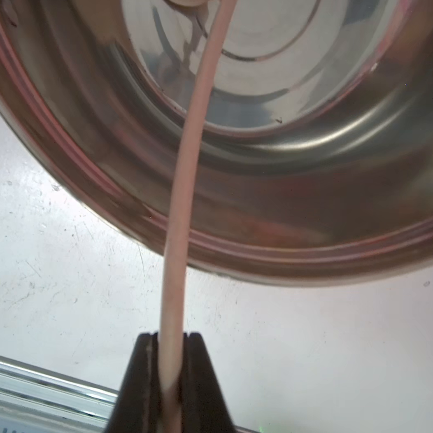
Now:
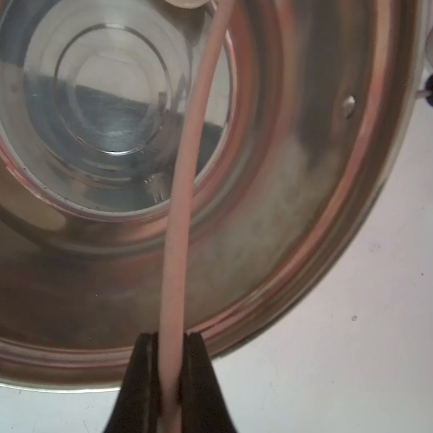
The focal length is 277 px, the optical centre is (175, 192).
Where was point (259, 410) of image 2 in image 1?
[306, 356]
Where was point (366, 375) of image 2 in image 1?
[419, 341]
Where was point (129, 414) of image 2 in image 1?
on the gripper
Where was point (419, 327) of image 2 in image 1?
out of view
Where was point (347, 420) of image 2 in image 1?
[385, 379]
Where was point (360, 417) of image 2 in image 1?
[398, 379]
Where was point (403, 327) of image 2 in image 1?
out of view
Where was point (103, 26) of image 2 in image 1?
out of view
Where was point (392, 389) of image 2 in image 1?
out of view
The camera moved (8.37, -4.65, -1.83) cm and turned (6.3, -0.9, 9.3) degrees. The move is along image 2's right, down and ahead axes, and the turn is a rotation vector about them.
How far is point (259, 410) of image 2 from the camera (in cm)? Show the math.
Same point in image 1: (306, 356)
Lens distortion: small, but non-square pixels can throw off triangulation
Depth by eye ≈ 29.6 cm
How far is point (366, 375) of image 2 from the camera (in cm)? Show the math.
Same point in image 1: (419, 341)
Lens distortion: small, but non-square pixels can throw off triangulation
Depth by eye ≈ 29.0 cm
